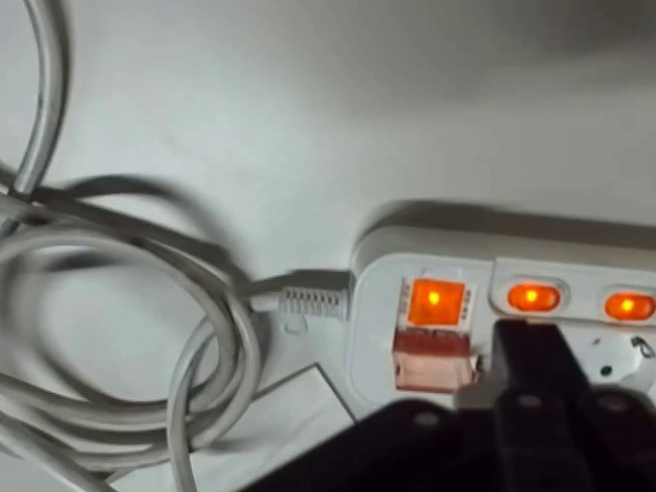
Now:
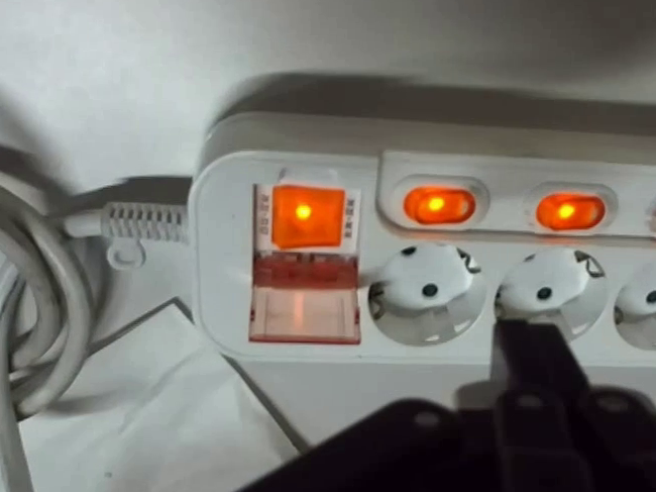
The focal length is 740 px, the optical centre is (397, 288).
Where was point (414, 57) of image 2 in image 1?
[514, 189]
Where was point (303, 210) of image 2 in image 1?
[433, 297]
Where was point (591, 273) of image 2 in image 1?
[644, 354]
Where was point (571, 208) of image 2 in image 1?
[631, 304]
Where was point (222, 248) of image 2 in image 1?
[373, 322]
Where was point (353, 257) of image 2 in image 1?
[466, 333]
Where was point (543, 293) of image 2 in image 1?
[605, 370]
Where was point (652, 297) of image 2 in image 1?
out of view
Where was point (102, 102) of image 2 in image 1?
[286, 214]
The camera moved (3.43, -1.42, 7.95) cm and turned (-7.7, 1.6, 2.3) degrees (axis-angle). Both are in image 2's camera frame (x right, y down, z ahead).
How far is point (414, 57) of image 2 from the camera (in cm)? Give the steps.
Match in image 1: (514, 189)
Lens distortion: small
With the camera's turn undone = (514, 189) rotated by (7.7, -1.6, -2.3) degrees = (490, 82)
Shift in x = 490 - 414 = 76 px
Pixels from centre = 490 - 397 = 93 px
Depth = (focal length · move right - pixels from centre · move ahead) / shift = (740 · 3.43 - 93 · 7.95) / 76 = (2538.2 - 739.35) / 76 = 1798.85 / 76 = 23.7 cm
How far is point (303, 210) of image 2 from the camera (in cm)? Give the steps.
Match in image 1: (433, 297)
Lens distortion: small
With the camera's turn undone = (433, 297) rotated by (7.7, -1.6, -2.3) degrees = (411, 196)
Shift in x = 411 - 303 = 108 px
Pixels from centre = 411 - 397 = 14 px
Depth = (focal length · move right - pixels from centre · move ahead) / shift = (740 · 3.43 - 14 · 7.95) / 108 = (2538.2 - 111.3) / 108 = 2426.9 / 108 = 22.5 cm
